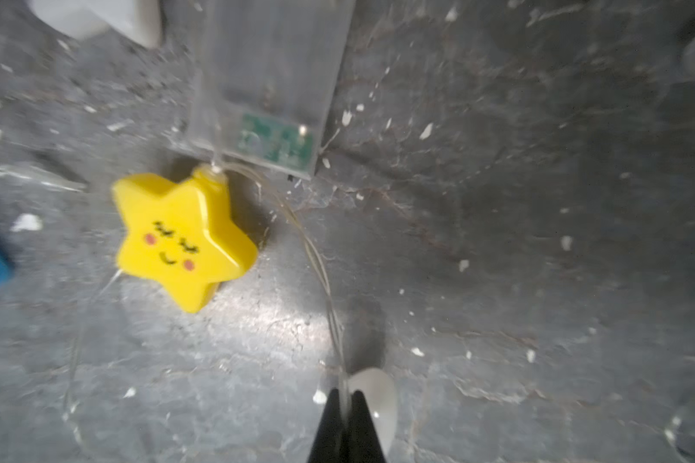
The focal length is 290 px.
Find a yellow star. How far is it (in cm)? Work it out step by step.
Pixel: (181, 243)
Opposite edges: (177, 183), (194, 313)
Apparent size = sqrt((194 - 177)^2 + (313 - 183)^2) = 131 px
Actual size: about 5.3 cm
Depth = focal length * actual size / apparent size = 290 * 5.3 / 131 = 11.7 cm
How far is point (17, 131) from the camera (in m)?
0.13
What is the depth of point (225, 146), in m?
0.13
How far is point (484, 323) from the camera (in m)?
0.15
